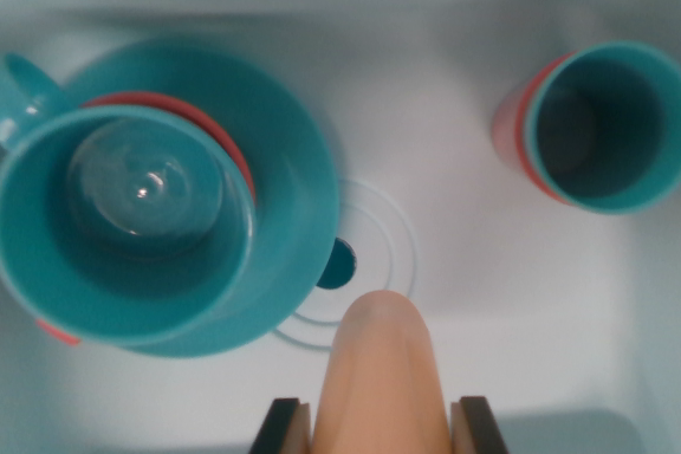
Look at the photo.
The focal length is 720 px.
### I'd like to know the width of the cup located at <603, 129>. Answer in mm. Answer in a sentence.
The cup located at <603, 129> is roughly 42mm across.

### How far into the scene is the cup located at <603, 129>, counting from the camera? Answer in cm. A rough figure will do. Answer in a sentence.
Measured from the camera, the cup located at <603, 129> is 22cm away.

